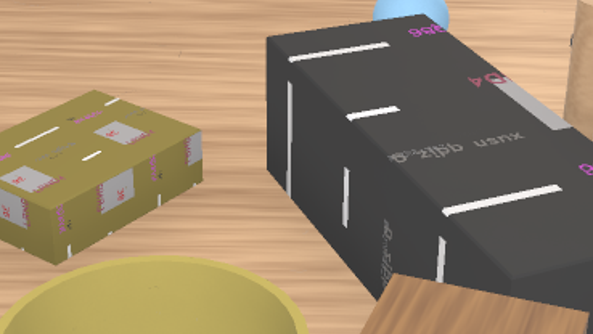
Input: Could you check which is nearer to the camera, the box near (71, 174) or point (21, 315)?
Output: point (21, 315)
Input: Could you check which is nearer to the camera, point (445, 251) or point (106, 203)?
Output: point (445, 251)
Input: Could you check which is nearer to the camera, point (249, 122) or point (153, 246)?
Output: point (153, 246)
Input: Could you check which is nearer to the camera, point (588, 39) or point (159, 257)?
Output: point (159, 257)
Input: What's the 3D distance point (249, 122) to the box near (71, 174)?
Output: roughly 12.2 centimetres
